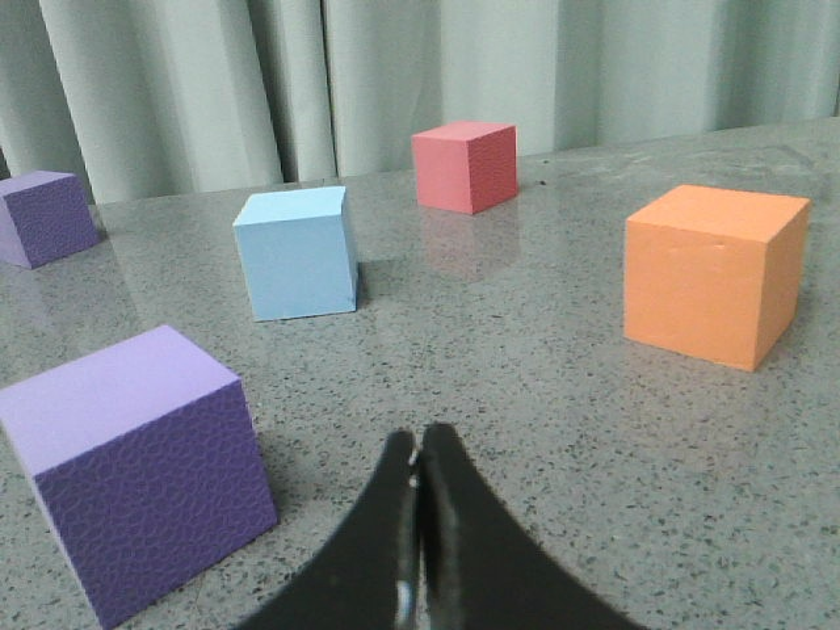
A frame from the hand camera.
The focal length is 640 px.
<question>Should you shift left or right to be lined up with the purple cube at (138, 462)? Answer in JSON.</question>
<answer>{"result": "left"}</answer>
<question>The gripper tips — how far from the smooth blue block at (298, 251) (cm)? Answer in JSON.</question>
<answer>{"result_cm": 26.3}</answer>
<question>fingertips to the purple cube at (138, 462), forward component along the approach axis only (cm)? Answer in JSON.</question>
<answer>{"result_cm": 6.2}</answer>
